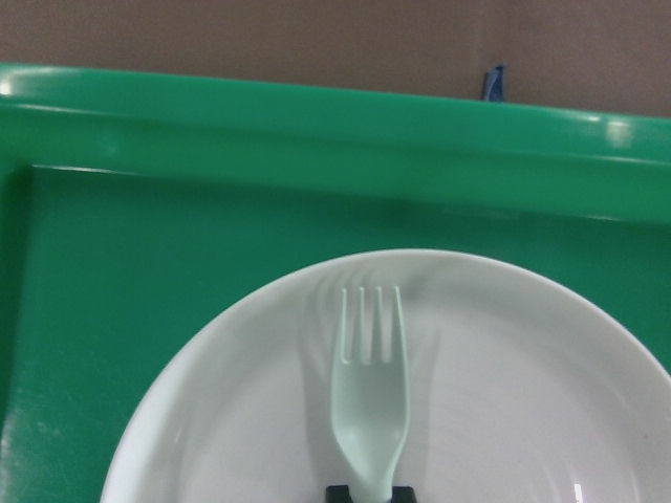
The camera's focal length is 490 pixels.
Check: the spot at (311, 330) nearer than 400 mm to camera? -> Yes
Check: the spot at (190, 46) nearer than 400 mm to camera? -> Yes
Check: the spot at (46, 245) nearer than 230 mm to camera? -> Yes
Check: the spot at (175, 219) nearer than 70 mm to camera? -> No
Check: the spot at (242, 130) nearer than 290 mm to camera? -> Yes
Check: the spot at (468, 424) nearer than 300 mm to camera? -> Yes
